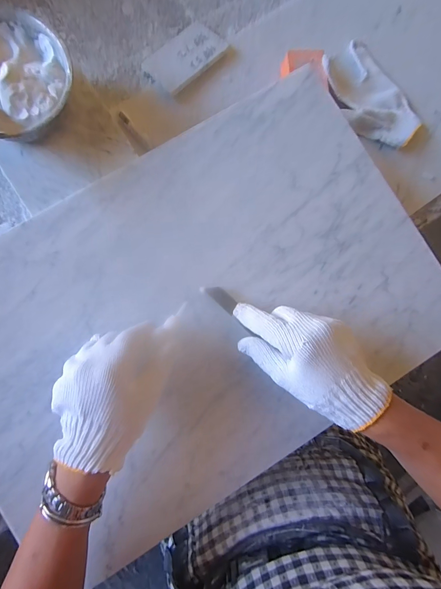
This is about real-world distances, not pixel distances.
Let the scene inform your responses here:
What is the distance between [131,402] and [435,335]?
1.253 ft

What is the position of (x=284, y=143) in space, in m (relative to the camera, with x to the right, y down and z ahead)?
(0.077, -0.189, 0.400)

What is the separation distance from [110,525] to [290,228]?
16.09 inches

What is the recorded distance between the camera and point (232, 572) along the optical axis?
12.23 inches

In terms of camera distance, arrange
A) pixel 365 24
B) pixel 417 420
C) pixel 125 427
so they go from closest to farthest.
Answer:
1. pixel 125 427
2. pixel 417 420
3. pixel 365 24

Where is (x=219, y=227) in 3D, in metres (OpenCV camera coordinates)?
(-0.005, -0.080, 0.373)

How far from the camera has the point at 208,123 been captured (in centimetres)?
38.6

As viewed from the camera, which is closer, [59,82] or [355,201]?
[59,82]

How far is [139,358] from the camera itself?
10.58 inches

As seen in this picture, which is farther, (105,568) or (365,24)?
(365,24)

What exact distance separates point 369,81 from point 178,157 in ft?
1.218

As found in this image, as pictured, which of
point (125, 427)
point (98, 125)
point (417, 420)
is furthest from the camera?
point (98, 125)

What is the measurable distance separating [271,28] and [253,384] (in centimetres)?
57.3

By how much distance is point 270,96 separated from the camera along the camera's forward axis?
40.5cm

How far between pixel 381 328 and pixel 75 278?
0.381 m

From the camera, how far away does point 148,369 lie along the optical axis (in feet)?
0.900

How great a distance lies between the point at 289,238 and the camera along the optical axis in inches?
14.81

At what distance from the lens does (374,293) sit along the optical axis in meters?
0.388

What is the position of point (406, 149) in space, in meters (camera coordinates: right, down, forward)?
(0.291, -0.226, 0.518)

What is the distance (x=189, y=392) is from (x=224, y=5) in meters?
0.621

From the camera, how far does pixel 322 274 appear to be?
374mm

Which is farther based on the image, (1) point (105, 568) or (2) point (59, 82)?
(2) point (59, 82)

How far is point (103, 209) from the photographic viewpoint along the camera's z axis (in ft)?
1.155
